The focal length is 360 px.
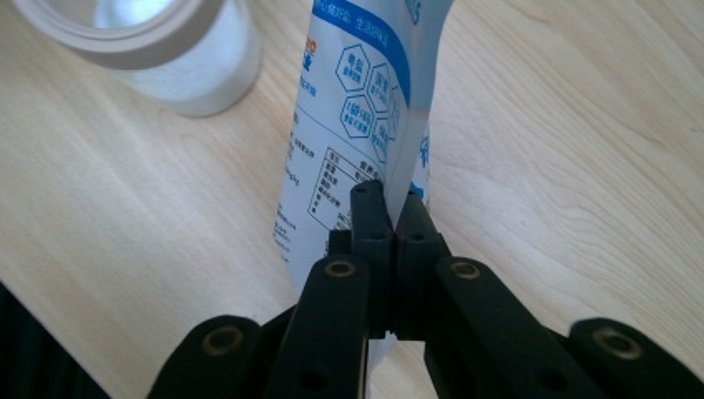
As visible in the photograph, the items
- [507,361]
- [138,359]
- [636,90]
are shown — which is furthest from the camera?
[636,90]

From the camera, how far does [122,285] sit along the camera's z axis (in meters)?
0.219

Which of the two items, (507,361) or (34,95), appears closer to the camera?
(507,361)

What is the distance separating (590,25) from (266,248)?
0.259 metres

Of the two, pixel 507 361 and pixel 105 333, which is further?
pixel 105 333

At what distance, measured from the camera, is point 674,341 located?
0.764 ft

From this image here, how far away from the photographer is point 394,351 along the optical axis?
22.4 cm

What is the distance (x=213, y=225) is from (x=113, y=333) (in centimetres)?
8.8

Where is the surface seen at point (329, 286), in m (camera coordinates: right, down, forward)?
(-0.004, 0.016, 0.067)

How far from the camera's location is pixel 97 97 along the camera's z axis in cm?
22.3

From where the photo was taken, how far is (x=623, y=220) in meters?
0.235

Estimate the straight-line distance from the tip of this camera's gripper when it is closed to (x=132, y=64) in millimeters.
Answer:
119

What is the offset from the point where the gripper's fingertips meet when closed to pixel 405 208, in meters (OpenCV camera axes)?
(0.006, -0.004, -0.016)

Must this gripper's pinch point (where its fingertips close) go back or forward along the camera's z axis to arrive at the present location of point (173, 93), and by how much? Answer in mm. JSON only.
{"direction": "forward", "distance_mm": 72}

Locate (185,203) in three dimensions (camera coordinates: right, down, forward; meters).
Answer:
(-0.103, 0.003, 0.223)

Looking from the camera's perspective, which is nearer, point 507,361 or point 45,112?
point 507,361

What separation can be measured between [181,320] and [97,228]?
3.01 inches

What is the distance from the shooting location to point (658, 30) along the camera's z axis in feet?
0.793

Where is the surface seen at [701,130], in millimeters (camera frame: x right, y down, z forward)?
(234, -46, 240)

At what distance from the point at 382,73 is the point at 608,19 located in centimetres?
22.5

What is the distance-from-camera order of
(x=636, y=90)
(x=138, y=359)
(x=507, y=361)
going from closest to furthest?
(x=507, y=361), (x=138, y=359), (x=636, y=90)

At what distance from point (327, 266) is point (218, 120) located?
0.183m

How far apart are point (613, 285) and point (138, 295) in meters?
0.300

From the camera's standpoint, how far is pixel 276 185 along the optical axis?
0.742 ft

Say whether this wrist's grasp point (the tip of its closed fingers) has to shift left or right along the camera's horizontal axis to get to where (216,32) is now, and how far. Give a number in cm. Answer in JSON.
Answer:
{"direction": "left", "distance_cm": 6.8}

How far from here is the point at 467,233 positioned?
23.0 cm

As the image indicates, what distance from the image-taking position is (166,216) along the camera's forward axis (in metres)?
0.222
